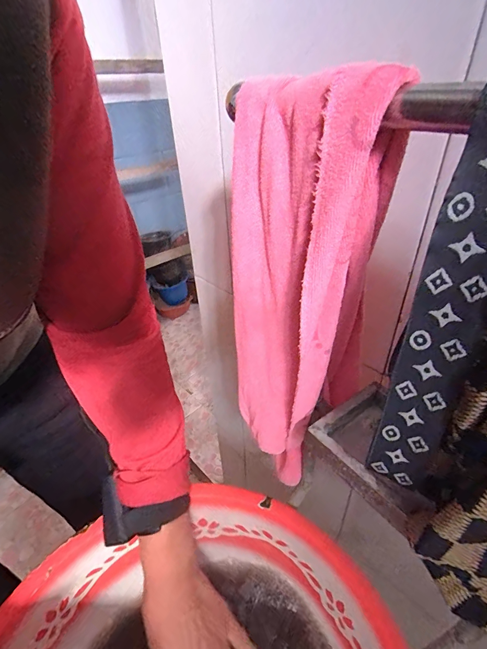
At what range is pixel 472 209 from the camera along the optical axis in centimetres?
13.0

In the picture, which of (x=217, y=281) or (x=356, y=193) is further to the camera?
(x=217, y=281)

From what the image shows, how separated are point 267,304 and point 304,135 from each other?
0.12m

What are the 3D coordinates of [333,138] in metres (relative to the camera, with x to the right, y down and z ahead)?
(0.045, -0.093, 0.167)

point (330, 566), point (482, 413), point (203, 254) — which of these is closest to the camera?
point (482, 413)

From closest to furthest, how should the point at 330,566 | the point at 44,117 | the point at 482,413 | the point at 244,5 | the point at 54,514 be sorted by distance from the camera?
1. the point at 482,413
2. the point at 44,117
3. the point at 244,5
4. the point at 330,566
5. the point at 54,514

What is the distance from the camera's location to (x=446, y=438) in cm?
17.2

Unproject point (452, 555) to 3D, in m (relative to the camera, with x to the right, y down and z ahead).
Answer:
(0.112, 0.124, 0.178)

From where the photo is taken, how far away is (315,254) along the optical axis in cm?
19.4

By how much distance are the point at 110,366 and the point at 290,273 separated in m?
0.19

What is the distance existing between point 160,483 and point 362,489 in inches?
7.20

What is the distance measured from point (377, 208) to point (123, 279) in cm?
20.1

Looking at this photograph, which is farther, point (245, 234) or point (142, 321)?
point (142, 321)

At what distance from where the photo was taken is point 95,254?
0.26m

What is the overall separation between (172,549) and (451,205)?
356mm

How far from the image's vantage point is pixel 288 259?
0.766ft

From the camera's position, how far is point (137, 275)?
285mm

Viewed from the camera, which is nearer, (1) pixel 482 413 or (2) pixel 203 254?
(1) pixel 482 413

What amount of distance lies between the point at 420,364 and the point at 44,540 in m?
1.23

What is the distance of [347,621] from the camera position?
1.114 feet

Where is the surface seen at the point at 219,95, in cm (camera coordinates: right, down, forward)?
(-2.6, -25.5, 37.1)

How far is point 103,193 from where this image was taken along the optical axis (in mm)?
240

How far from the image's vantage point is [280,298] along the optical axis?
25.6cm
